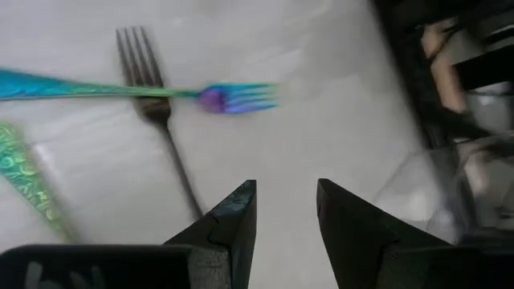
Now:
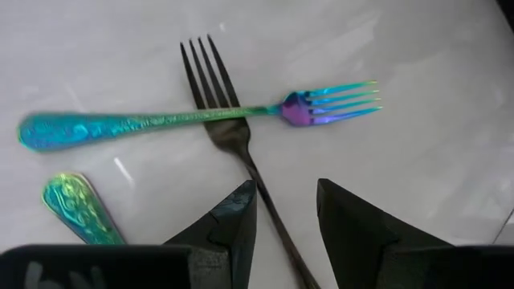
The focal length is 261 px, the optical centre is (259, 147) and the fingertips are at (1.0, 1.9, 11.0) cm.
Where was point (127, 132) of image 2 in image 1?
[59, 95]
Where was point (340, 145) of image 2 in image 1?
[246, 132]
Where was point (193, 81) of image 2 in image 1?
[124, 62]
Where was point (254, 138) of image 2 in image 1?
[175, 116]
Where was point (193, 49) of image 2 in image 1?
[128, 36]
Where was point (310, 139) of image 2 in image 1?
[222, 123]
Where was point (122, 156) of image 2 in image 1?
[53, 114]
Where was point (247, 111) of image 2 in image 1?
[171, 93]
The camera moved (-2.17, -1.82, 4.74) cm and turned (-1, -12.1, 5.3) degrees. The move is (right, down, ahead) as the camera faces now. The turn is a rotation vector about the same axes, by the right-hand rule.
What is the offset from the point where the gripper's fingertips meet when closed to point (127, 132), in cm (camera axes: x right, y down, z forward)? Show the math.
In image 1: (59, 95)
Lens distortion: small
Corrected for the turn = (59, 95) rotated by (1, 12.1, -5.3) degrees = (131, 111)
Shift in y = 111 − 132 = -21 px
Pixels from centre = 111 − 147 = -36 px
Depth = (focal length × move down − pixels from centre × move ahead) ÷ shift = (261 × (-1.82) − (-36) × 4.74) ÷ (-21) = (-475.02 − (-170.64)) ÷ (-21) = -304.38 ÷ (-21) = 14.5 cm
Right of the camera = (x − centre x) × depth ÷ focal length = (127 − 259) × 14.5 ÷ 261 = -7.3 cm
Down from the camera = (y − centre y) × depth ÷ focal length = (132 − 147) × 14.5 ÷ 261 = -0.8 cm
Offset = (right, down, depth) − fingertips = (-7.3, -0.8, 14.5) − (1.0, 1.9, 11.0) = (-8.3, -2.7, 3.5) cm
Would the fingertips close on that exact spot? no
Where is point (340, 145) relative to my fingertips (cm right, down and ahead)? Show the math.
In image 1: (246, 132)
Lens distortion: small
Corrected for the turn = (246, 132) rotated by (1, 12.1, -5.3) degrees = (300, 126)
Shift in x = 300 − 340 = -40 px
Pixels from centre = 300 − 259 = 41 px
Depth = (focal length × move right − pixels from centre × move ahead) ÷ shift = (261 × (-2.17) − 41 × 4.74) ÷ (-40) = (-566.37 − 194.34) ÷ (-40) = -760.71 ÷ (-40) = 19.0 cm
Right of the camera = (x − centre x) × depth ÷ focal length = (340 − 259) × 19.0 ÷ 261 = 5.9 cm
Down from the camera = (y − centre y) × depth ÷ focal length = (145 − 147) × 19.0 ÷ 261 = -0.1 cm
Offset = (right, down, depth) − fingertips = (5.9, -0.1, 19.0) − (1.0, 1.9, 11.0) = (4.9, -2.0, 8.0) cm
Would the fingertips close on that exact spot? no
